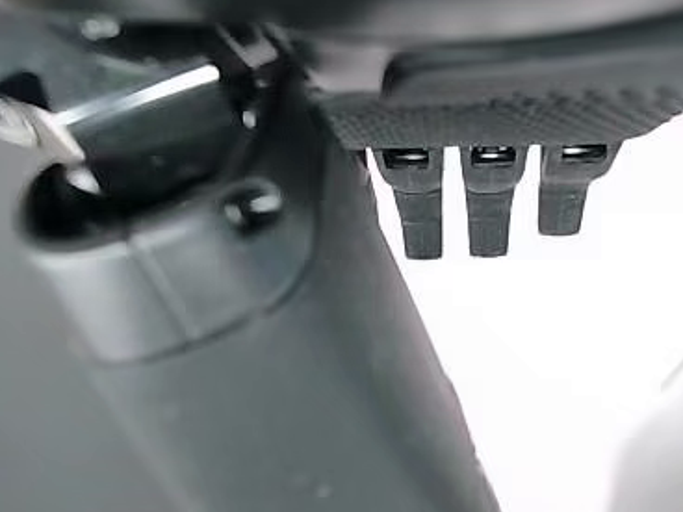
> Find the distance between the spot at <84, 10> and the camera. [m] Reply in plain English.
Depth: 0.052 meters.
> The spot at <253, 89> and the spot at <451, 130>: which is further from the camera? Reply in plain English.
The spot at <451, 130> is further away.
> What is the distance between the camera and the spot at <539, 115> in m? Reply in plain English.
About 0.078 meters from the camera.
> Checking: how far is the spot at <346, 84> from my camera right now in m? Reply in plain English.
Depth: 0.067 meters.
> i need the depth for the spot at <422, 403>
[m] Reply in plain English.
Close to 0.067 meters.
> How far is the spot at <451, 130> to the spot at <253, 89> in m? Reply in plain English.
Roughly 0.038 meters in a straight line.
> Tell me the distance from the viewpoint to the spot at <431, 509>. [m] Reply in plain English.
The depth is 0.067 meters.
